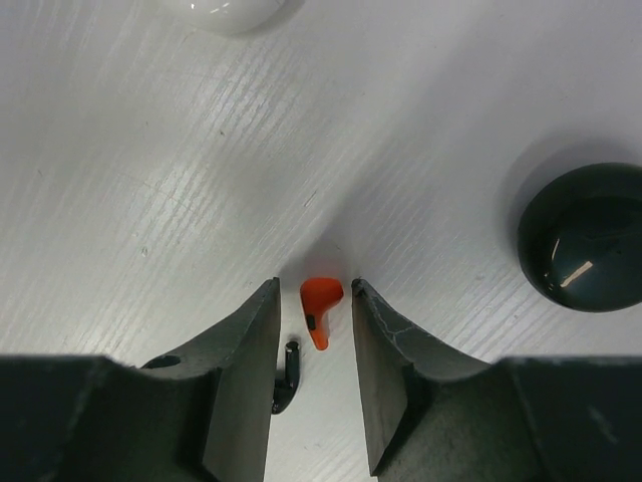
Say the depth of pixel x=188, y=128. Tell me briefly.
That's 13.7 cm.

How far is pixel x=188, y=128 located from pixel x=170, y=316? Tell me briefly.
7.8 cm or so.

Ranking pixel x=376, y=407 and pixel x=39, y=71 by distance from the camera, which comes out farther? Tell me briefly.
I'd go with pixel x=39, y=71.

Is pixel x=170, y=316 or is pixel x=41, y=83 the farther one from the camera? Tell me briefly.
Pixel x=170, y=316 is farther.

